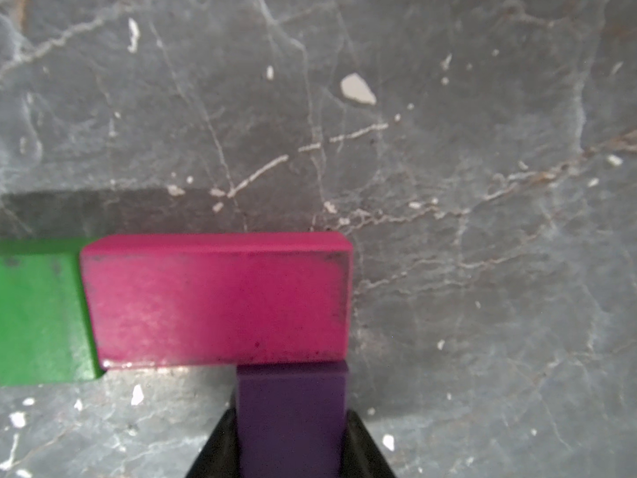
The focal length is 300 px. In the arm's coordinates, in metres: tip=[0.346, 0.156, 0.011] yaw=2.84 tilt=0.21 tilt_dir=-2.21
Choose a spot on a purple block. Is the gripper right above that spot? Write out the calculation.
Purple block: pixel (290, 397)
Going straight down, the gripper lands at: (296, 422)
Gap right in the image ≈ -0.003 m
Gap up in the image ≈ 0.020 m
Image right, in the arm's axes = (cos(yaw), sin(yaw)) = (cos(2.84), sin(2.84)) = (-0.955, 0.297)
Image up, in the arm's axes = (-sin(yaw), cos(yaw)) = (-0.297, -0.955)
Move = gap right · image right + gap up · image up = -0.003 · (-0.955, 0.297) + 0.020 · (-0.297, -0.955) = (-0.003, -0.020) m
Target = tip + move = (0.346, 0.156) + (-0.003, -0.020) = (0.343, 0.136) m
Length of the move = √((-0.003)² + (-0.020)²) = 0.02022 m
Lined up (within 0.02 m)? 0.02022 ≥ 0.02, so no
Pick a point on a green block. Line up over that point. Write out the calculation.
Green block: pixel (12, 283)
Going straight down, the gripper lands at: (296, 422)
Gap right in the image ≈ -0.063 m
Gap up in the image ≈ 0.051 m
Image right, in the arm's axes = (cos(yaw), sin(yaw)) = (cos(2.84), sin(2.84)) = (-0.955, 0.297)
Image up, in the arm's axes = (-sin(yaw), cos(yaw)) = (-0.297, -0.955)
Move = gap right · image right + gap up · image up = -0.063 · (-0.955, 0.297) + 0.051 · (-0.297, -0.955) = (0.045, -0.067) m
Target = tip + move = (0.346, 0.156) + (0.045, -0.067) = (0.391, 0.089) m
Length of the move = √(0.045² + (-0.067)²) = 0.081 m
Lined up to begin with (within 0.02 m)? 0.081 ≥ 0.02, so no
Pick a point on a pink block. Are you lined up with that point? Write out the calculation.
Pink block: pixel (243, 298)
Going straight down, the gripper lands at: (296, 422)
Gap right in the image ≈ -0.014 m
Gap up in the image ≈ 0.046 m
Image right, in the arm's axes = (cos(yaw), sin(yaw)) = (cos(2.84), sin(2.84)) = (-0.955, 0.297)
Image up, in the arm's axes = (-sin(yaw), cos(yaw)) = (-0.297, -0.955)
Move = gap right · image right + gap up · image up = -0.014 · (-0.955, 0.297) + 0.046 · (-0.297, -0.955) = (0.000, -0.048) m
Target = tip + move = (0.346, 0.156) + (0.000, -0.048) = (0.346, 0.108) m
Length of the move = √(0.000² + (-0.048)²) = 0.048 m
Lined up (within 0.02 m)? 0.048 ≥ 0.02, so no
